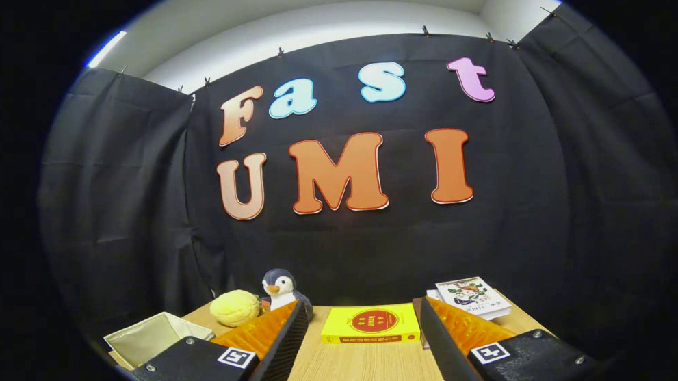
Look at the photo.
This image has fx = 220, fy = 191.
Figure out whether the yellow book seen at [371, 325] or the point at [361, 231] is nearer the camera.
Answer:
the yellow book seen at [371, 325]
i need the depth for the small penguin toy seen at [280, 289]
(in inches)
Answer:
approximately 22.6 in
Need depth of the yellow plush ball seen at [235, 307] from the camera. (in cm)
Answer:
approximately 53.4 cm
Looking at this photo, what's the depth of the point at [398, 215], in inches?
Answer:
approximately 29.5 in
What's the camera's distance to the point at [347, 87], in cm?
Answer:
approximately 81.3 cm
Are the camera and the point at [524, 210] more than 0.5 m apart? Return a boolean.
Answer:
true
